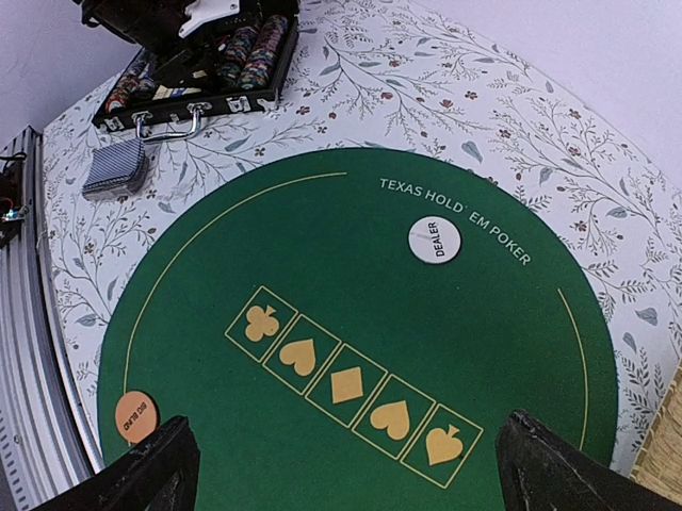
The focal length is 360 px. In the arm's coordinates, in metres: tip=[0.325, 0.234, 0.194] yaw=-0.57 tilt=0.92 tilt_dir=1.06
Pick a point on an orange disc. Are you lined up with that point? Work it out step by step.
Orange disc: pixel (135, 409)
Spot straight below the gripper: (367, 431)
Offset right in the picture: about -0.206 m
Offset up in the picture: about 0.008 m
Picture right, in the arm's axes = (cos(yaw), sin(yaw)) = (cos(-0.57), sin(-0.57)) = (0.842, -0.540)
Picture up, in the arm's axes = (-sin(yaw), cos(yaw)) = (0.540, 0.842)
Move = offset right * picture right + offset up * picture up = -0.206 * (0.842, -0.540) + 0.008 * (0.540, 0.842) = (-0.169, 0.118) m
New position = tip + move = (0.325, 0.234) + (-0.169, 0.118) = (0.156, 0.352) m
Distance to move = sqrt((-0.169)^2 + 0.118^2) = 0.206 m
Lined up (within 0.02 m)? 0.206 >= 0.02, so no
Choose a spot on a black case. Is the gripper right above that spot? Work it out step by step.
Black case: pixel (230, 101)
Spot straight below the gripper: (367, 431)
Offset right in the picture: about -0.146 m
Offset up in the picture: about 0.360 m
Picture right, in the arm's axes = (cos(yaw), sin(yaw)) = (cos(-0.57), sin(-0.57)) = (0.842, -0.540)
Picture up, in the arm's axes = (-sin(yaw), cos(yaw)) = (0.540, 0.842)
Move = offset right * picture right + offset up * picture up = -0.146 * (0.842, -0.540) + 0.360 * (0.540, 0.842) = (0.071, 0.382) m
New position = tip + move = (0.325, 0.234) + (0.071, 0.382) = (0.396, 0.616) m
Distance to move = sqrt(0.071^2 + 0.382^2) = 0.389 m
Lined up (within 0.02 m)? 0.389 >= 0.02, so no
